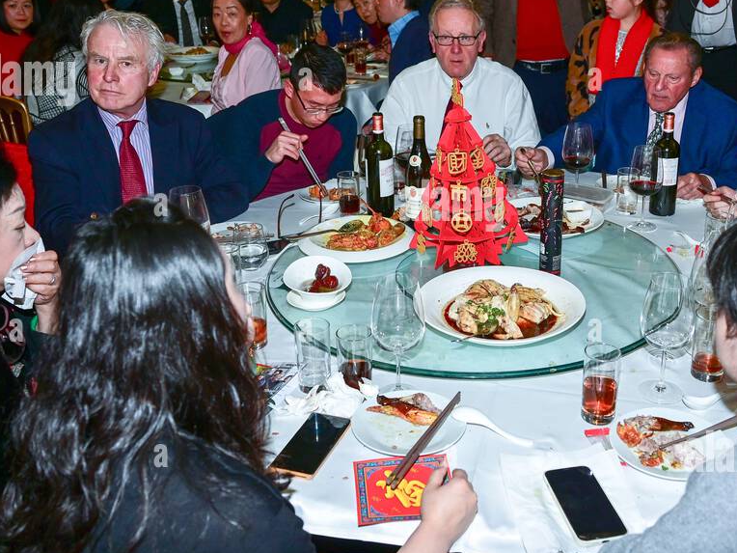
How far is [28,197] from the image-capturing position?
10.6ft

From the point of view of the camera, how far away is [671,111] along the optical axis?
2.86m

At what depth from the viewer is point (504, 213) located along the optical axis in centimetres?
224

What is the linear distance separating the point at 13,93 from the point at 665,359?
13.8ft

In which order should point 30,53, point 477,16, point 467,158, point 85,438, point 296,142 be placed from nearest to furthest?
1. point 85,438
2. point 467,158
3. point 296,142
4. point 477,16
5. point 30,53

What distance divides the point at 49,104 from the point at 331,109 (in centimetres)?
193

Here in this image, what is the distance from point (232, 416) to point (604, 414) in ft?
2.65

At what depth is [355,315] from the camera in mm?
2020

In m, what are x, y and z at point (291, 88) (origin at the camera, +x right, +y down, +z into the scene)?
(-0.33, -0.82, 3.36)

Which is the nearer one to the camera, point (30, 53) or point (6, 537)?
point (6, 537)

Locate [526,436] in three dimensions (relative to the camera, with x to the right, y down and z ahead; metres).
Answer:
(0.34, 0.34, 1.61)

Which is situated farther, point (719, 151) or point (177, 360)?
point (719, 151)

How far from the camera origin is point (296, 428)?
1720 millimetres

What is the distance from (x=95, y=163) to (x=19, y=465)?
1.78 metres

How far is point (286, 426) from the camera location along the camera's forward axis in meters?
1.72

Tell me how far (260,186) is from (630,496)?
83.2 inches

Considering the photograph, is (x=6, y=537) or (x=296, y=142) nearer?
(x=6, y=537)

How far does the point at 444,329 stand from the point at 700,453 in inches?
26.0

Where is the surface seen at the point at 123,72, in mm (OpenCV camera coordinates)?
(-859, -724, 2805)

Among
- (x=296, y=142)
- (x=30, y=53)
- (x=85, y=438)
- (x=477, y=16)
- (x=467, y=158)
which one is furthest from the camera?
(x=30, y=53)

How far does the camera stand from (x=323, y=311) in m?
2.06

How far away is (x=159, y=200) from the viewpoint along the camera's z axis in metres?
1.54

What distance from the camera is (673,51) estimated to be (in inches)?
119
